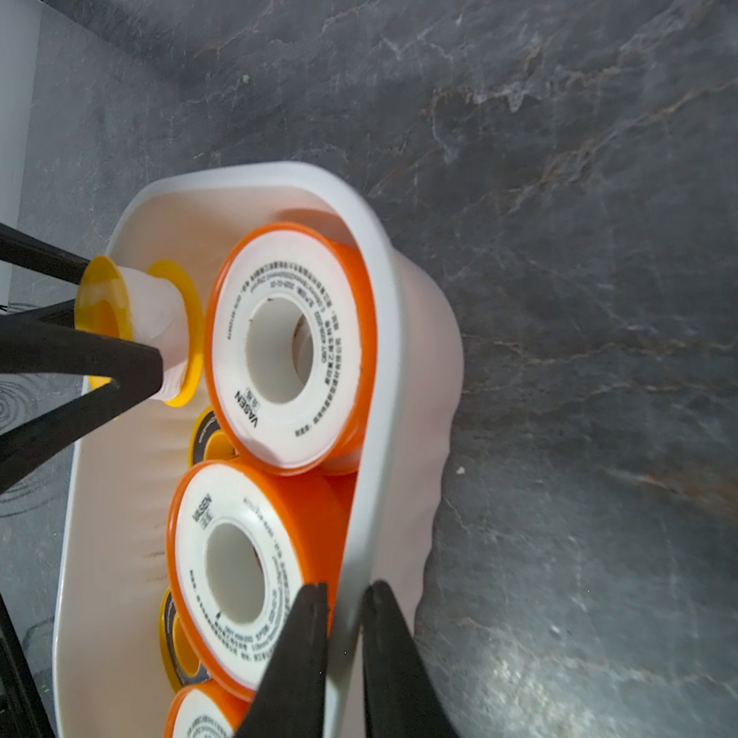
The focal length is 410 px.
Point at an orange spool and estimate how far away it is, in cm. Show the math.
Location: (255, 529)
Endpoints: (231, 692), (265, 473)
Size in pixels = √((265 − 231)² + (692 − 473)²) = 222 px
Real size ≈ 7.2 cm
Distance from the camera = focal length × real size / size in pixels = 410 × 7.2 / 222 = 13.3 cm
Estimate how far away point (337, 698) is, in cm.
9.0
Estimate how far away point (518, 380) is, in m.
0.133
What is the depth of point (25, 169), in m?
0.511
